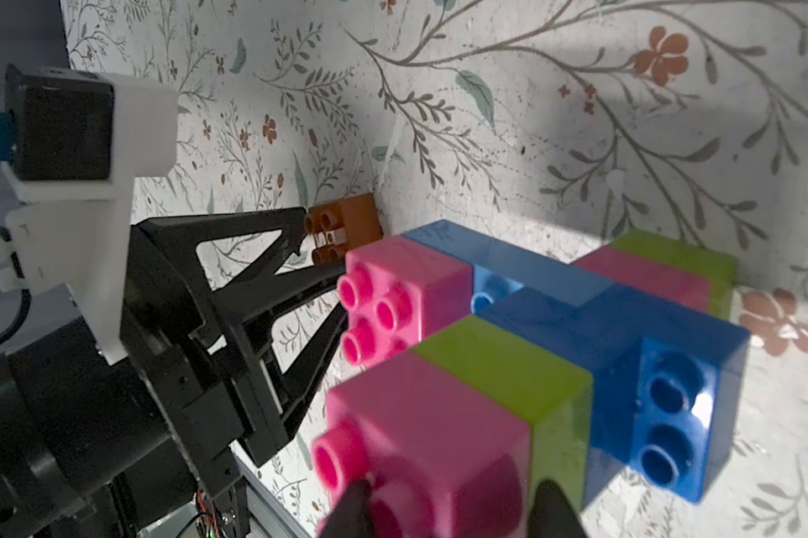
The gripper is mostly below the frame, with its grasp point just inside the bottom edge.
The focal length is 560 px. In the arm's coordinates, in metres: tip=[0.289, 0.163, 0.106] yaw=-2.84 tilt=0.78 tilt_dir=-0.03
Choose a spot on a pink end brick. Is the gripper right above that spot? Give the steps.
Pink end brick: at (414, 436)
Going straight down, the gripper lands at: (464, 510)
Offset right in the image ~ -0.005 m
Offset up in the image ~ 0.015 m
Image right, in the arm's axes = (cos(yaw), sin(yaw)) = (cos(-2.84), sin(-2.84)) = (-0.955, -0.297)
Image up, in the arm's axes = (-sin(yaw), cos(yaw)) = (0.297, -0.955)
Move = offset right * image right + offset up * image up = -0.005 * (-0.955, -0.297) + 0.015 * (0.297, -0.955) = (0.009, -0.013) m
Target = tip + move = (0.289, 0.163) + (0.009, -0.013) = (0.298, 0.150) m
Length of the move = sqrt(0.009**2 + (-0.013)**2) = 0.016 m
Lined up (within 0.02 m)? 0.016 < 0.02, so yes
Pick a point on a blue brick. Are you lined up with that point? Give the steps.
Blue brick: at (510, 268)
Going straight down, the gripper lands at: (464, 510)
Offset right in the image ~ -0.033 m (measured parallel to the ground, though from here the point appears right of the landing spot)
Offset up in the image ~ 0.018 m
Image right, in the arm's axes = (cos(yaw), sin(yaw)) = (cos(-2.84), sin(-2.84)) = (-0.955, -0.297)
Image up, in the arm's axes = (-sin(yaw), cos(yaw)) = (0.297, -0.955)
Move = offset right * image right + offset up * image up = -0.033 * (-0.955, -0.297) + 0.018 * (0.297, -0.955) = (0.037, -0.007) m
Target = tip + move = (0.289, 0.163) + (0.037, -0.007) = (0.326, 0.156) m
Length of the move = sqrt(0.037**2 + (-0.007)**2) = 0.038 m
Lined up (within 0.02 m)? 0.038 >= 0.02, so no
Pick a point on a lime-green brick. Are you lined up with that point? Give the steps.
Lime-green brick: at (532, 383)
Going straight down, the gripper lands at: (464, 510)
Offset right in the image ~ 0.001 m
Offset up in the image ~ 0.016 m
Image right, in the arm's axes = (cos(yaw), sin(yaw)) = (cos(-2.84), sin(-2.84)) = (-0.955, -0.297)
Image up, in the arm's axes = (-sin(yaw), cos(yaw)) = (0.297, -0.955)
Move = offset right * image right + offset up * image up = 0.001 * (-0.955, -0.297) + 0.016 * (0.297, -0.955) = (0.004, -0.016) m
Target = tip + move = (0.289, 0.163) + (0.004, -0.016) = (0.293, 0.147) m
Length of the move = sqrt(0.004**2 + (-0.016)**2) = 0.016 m
Lined up (within 0.02 m)? 0.016 < 0.02, so yes
